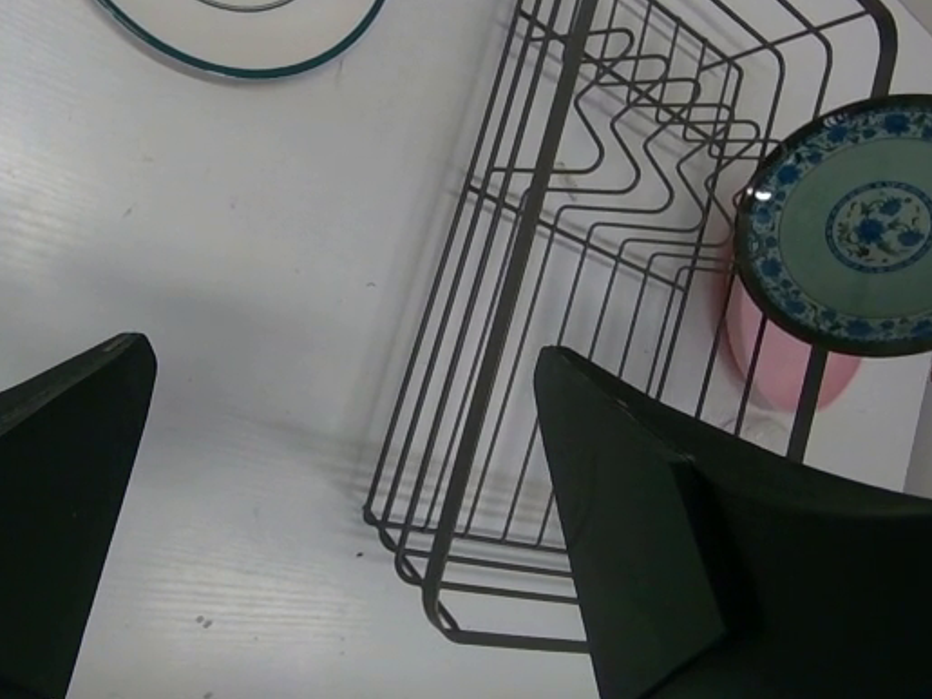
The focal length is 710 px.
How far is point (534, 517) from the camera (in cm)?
46.7
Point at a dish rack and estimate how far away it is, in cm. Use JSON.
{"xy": [672, 46], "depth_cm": 50.0}
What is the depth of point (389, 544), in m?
0.362
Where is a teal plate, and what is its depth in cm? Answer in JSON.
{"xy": [842, 221], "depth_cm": 41.3}
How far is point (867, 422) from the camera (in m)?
0.677
